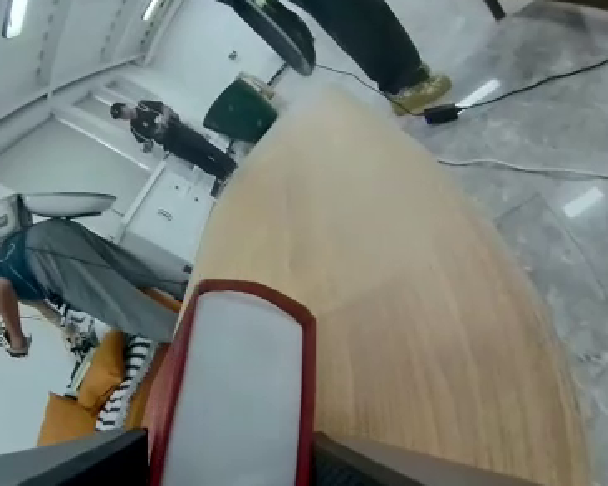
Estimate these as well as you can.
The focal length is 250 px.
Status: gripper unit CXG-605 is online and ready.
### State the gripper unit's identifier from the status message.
The gripper unit's identifier is CXG-605.

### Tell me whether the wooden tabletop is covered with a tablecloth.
No, it's bare.

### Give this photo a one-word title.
Tabletop

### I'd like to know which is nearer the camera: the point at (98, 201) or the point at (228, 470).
The point at (228, 470) is nearer.

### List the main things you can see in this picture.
A wooden tabletop, a white object with a red border, several people, a dark green chair, orange cushions, cables and a shiny grey floor.

